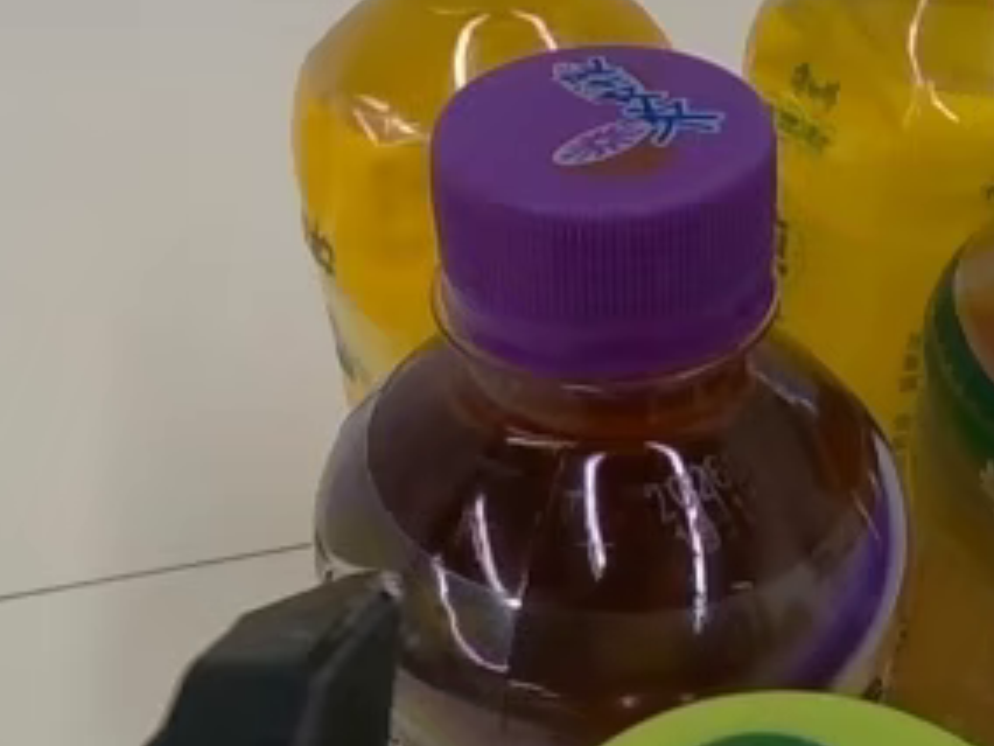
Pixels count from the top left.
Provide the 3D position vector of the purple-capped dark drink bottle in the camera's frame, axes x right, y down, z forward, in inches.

[0.1, 0.1, 4.8]

